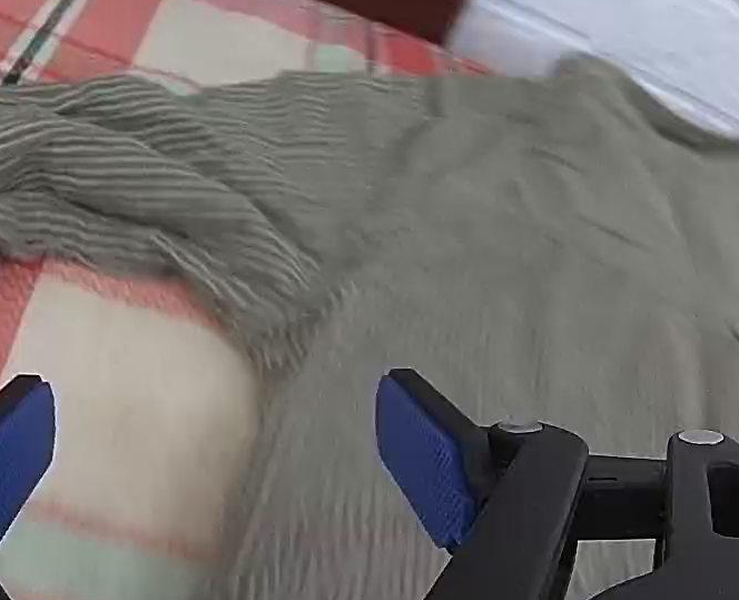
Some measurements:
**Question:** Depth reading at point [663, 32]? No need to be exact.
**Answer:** approximately 0.47 m

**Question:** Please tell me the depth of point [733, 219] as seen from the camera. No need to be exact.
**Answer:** approximately 0.42 m

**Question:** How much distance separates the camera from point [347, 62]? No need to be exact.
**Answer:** approximately 0.39 m

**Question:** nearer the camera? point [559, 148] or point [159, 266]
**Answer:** point [159, 266]

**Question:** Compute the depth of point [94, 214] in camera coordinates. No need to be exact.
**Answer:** approximately 0.25 m

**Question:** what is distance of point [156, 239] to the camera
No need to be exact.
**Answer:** approximately 0.25 m

